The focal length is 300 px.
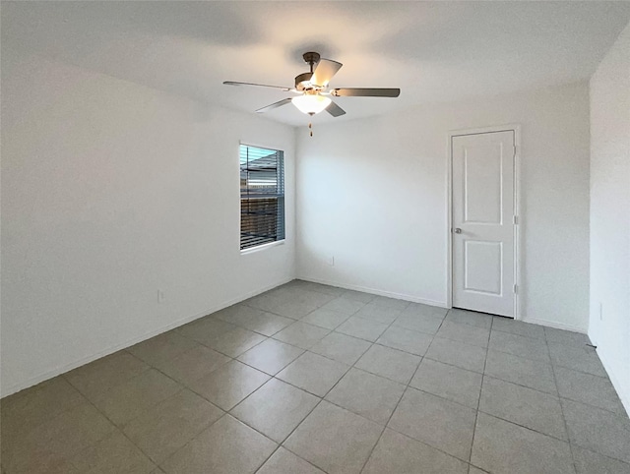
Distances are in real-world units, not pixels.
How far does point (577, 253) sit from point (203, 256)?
390 cm

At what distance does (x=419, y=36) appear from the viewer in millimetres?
2039

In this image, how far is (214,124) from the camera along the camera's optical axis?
11.6ft

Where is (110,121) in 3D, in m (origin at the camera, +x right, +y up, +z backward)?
(-1.78, 1.01, -2.64)

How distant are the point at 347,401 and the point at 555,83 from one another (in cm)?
342

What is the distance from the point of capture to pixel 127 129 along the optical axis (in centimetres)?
276

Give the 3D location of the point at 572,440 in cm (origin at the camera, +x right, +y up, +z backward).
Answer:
(144, -114, -170)

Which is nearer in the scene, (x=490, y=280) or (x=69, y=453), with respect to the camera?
(x=69, y=453)

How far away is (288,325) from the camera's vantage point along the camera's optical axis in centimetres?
329

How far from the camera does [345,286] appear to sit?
14.9ft

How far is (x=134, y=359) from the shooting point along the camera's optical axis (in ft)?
8.63

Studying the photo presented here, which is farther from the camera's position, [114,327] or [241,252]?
[241,252]

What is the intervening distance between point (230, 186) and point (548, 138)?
3483 mm

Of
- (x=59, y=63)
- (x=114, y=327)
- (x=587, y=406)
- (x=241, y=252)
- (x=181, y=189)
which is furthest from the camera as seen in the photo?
(x=241, y=252)

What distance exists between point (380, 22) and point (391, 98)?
1558mm

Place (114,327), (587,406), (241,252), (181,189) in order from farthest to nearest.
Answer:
(241,252) → (181,189) → (114,327) → (587,406)

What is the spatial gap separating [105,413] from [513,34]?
144 inches

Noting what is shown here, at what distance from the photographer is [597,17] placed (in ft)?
6.00

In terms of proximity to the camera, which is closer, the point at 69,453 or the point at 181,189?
the point at 69,453

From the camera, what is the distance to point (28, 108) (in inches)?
86.7

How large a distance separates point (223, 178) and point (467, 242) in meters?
3.00

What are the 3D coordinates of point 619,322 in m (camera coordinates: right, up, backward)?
(2.12, -0.59, -2.12)

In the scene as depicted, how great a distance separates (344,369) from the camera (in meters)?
2.44
